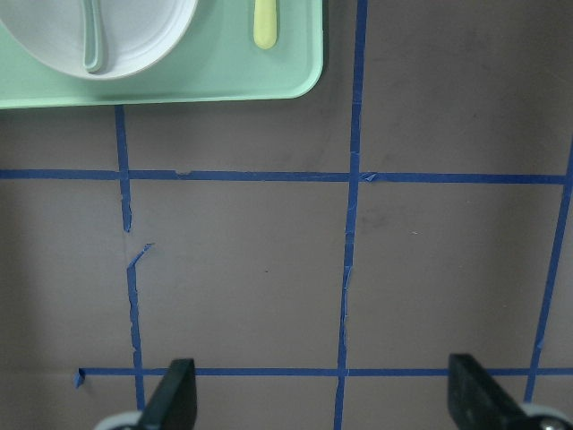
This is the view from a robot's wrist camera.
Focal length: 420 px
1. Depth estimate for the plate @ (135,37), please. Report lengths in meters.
0.396m
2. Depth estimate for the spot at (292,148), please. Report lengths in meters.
0.432m
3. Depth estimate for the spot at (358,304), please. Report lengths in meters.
0.478m
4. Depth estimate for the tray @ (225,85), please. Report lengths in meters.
0.413m
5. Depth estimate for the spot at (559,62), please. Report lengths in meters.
0.417m
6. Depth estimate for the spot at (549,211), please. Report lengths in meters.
0.456m
